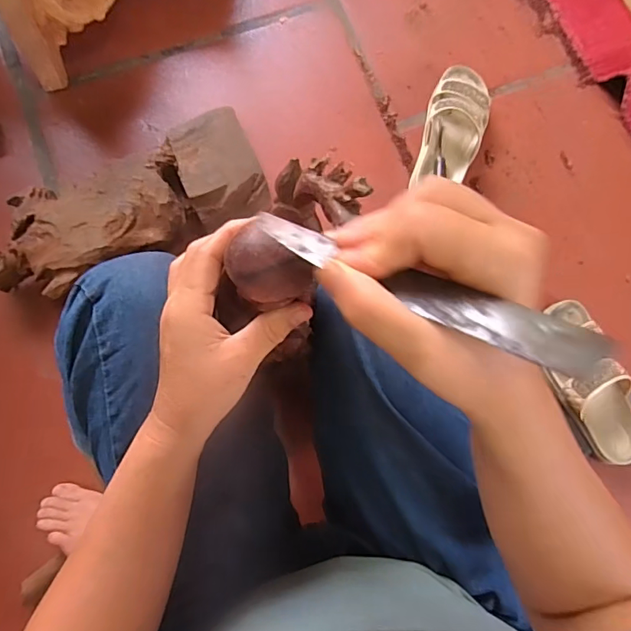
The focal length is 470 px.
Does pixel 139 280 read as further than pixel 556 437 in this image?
Yes

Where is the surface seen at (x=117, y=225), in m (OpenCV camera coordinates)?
(-0.254, -0.112, 0.607)

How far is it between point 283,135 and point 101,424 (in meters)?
0.531

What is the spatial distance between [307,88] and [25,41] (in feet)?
1.253

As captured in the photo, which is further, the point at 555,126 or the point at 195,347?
the point at 555,126

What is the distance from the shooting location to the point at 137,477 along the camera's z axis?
29.3 centimetres

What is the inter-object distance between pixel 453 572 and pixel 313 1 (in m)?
0.844

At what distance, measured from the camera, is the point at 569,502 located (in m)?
0.248

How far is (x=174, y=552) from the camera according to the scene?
32.8cm

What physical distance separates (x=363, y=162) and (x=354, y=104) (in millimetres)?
92

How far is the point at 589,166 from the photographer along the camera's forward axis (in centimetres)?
72.6

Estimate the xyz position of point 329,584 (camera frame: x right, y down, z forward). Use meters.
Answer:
(0.011, 0.211, 0.354)

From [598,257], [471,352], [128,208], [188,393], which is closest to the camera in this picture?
[471,352]

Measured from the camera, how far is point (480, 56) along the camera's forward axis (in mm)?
777

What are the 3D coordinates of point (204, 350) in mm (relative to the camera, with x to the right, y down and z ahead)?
(-68, 23, 284)

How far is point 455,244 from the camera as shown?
0.175m

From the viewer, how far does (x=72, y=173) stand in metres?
0.704

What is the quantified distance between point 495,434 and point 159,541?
23.4 cm

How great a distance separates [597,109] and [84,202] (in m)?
0.772

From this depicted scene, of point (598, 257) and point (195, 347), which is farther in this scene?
point (598, 257)

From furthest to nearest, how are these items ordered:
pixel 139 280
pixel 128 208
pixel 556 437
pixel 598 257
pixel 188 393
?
pixel 598 257 → pixel 128 208 → pixel 139 280 → pixel 188 393 → pixel 556 437

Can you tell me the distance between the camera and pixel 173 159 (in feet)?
2.053

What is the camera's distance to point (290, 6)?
794mm
